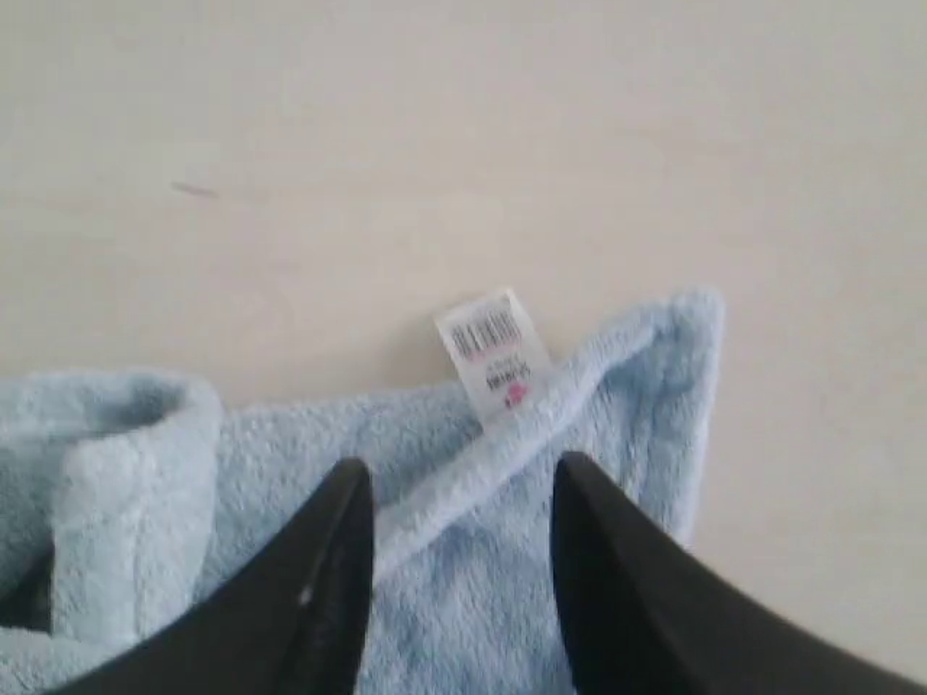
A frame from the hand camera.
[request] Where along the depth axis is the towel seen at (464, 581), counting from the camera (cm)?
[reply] Approx. 21.6 centimetres.
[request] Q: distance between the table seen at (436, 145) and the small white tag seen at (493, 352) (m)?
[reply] Approx. 0.077 metres.
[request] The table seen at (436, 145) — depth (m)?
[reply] Approx. 0.251 metres.
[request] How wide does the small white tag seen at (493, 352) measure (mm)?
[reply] Approx. 29 millimetres.
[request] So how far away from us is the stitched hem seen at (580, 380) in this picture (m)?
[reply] Approx. 0.227 metres.
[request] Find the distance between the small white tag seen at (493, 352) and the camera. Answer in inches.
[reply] Approx. 9.2 inches.
